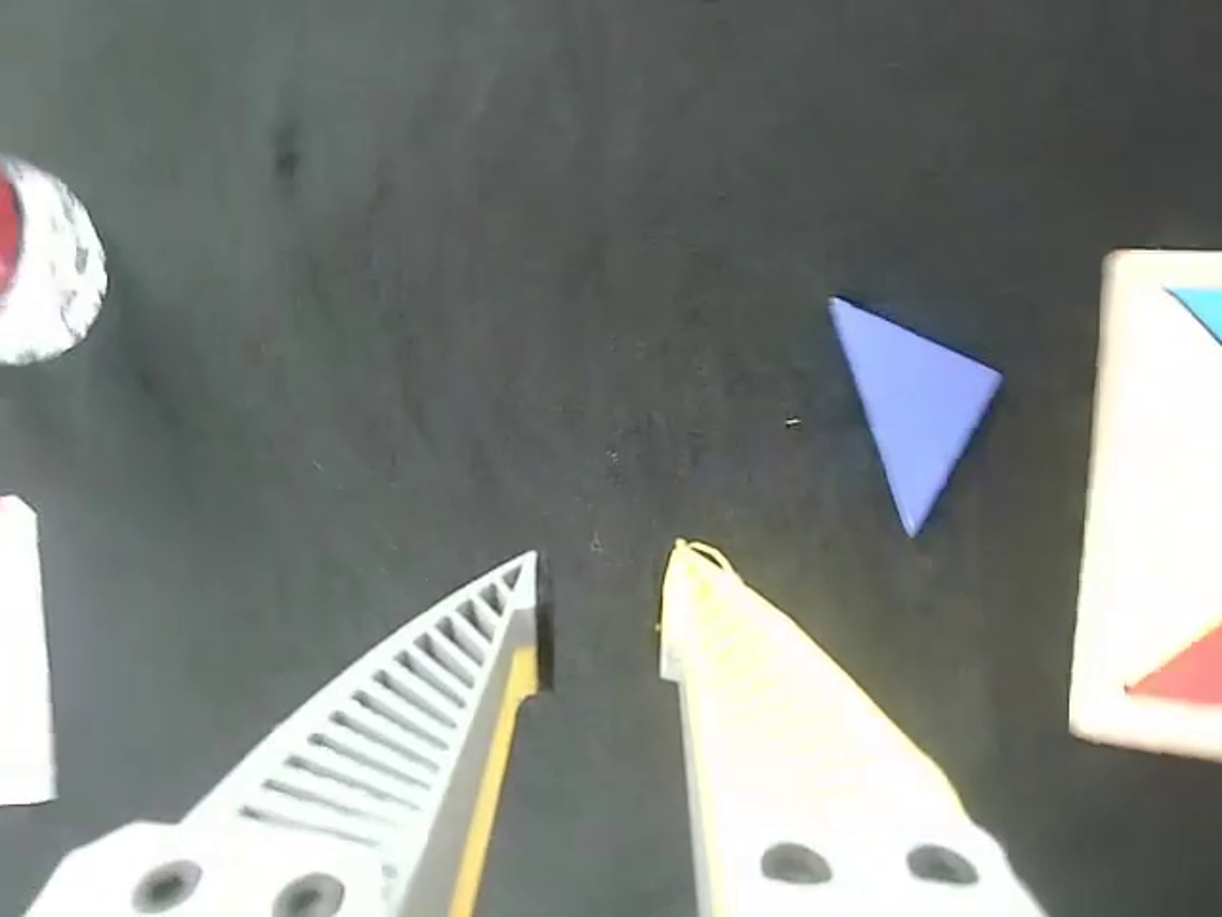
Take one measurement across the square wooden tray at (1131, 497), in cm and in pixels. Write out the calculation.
Physical span ≈ 12.7 cm
Opposite edges: (1145, 251), (1145, 749)
Span in pixels = 749 − 251 = 498 px
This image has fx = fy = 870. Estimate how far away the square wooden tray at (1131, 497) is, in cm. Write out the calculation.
Distance from the camera = focal length × physical span ÷ span in pixels = 870 × 12.7 ÷ 498 = 22.2 cm
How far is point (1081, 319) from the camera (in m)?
0.230
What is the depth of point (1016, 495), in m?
0.232
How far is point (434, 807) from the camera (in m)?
0.083
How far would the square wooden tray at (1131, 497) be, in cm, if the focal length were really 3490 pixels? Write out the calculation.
Distance from the camera = focal length × physical span ÷ span in pixels = 3490 × 12.7 ÷ 498 = 89.0 cm
